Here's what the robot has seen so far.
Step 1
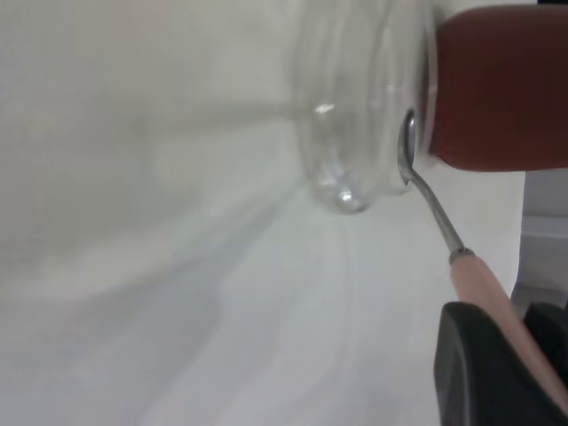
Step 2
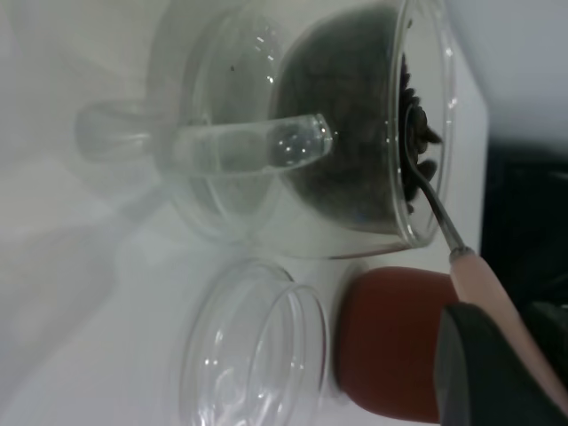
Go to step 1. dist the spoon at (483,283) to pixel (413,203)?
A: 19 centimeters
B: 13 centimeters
A

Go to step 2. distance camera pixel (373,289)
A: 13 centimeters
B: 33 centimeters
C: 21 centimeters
B

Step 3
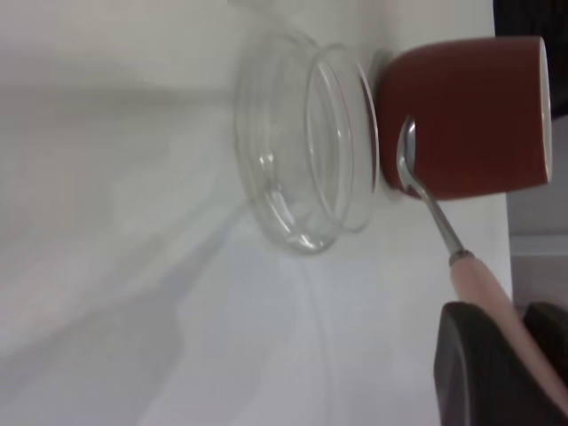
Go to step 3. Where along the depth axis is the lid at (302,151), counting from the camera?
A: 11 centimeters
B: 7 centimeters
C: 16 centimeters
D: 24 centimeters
D

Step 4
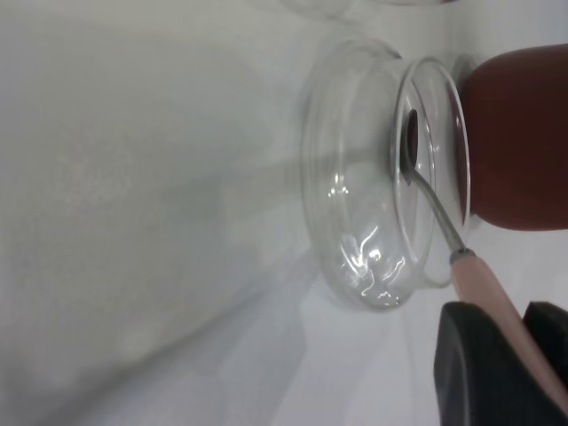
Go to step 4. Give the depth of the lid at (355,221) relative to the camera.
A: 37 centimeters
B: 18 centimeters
B

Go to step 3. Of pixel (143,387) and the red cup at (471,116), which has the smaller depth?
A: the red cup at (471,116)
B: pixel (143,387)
B

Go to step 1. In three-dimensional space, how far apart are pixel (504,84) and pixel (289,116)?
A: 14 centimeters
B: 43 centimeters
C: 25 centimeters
A

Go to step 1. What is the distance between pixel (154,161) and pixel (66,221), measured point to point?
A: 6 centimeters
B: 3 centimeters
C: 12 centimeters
B

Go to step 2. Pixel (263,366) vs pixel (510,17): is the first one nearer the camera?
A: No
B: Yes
B

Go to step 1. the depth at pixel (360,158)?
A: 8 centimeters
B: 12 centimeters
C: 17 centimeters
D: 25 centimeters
D

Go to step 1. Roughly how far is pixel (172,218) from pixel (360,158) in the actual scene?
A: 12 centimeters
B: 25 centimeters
A

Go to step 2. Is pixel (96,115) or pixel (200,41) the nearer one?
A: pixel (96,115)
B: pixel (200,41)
A

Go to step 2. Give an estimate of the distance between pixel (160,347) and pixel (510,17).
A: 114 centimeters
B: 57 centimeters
B

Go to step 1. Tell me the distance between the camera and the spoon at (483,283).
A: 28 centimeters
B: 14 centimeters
B

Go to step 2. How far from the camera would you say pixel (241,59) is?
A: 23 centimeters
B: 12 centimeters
A

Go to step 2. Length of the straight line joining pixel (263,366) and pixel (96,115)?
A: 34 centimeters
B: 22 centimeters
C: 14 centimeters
C

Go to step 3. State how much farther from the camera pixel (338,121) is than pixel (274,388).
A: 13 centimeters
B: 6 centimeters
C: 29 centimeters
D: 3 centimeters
B

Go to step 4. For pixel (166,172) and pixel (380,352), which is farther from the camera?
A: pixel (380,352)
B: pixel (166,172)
A

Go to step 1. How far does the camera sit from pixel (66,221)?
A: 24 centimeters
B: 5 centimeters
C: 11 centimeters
C

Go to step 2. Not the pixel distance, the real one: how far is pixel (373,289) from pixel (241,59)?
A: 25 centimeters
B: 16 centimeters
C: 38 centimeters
B

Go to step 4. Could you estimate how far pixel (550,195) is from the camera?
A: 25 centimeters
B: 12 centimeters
A

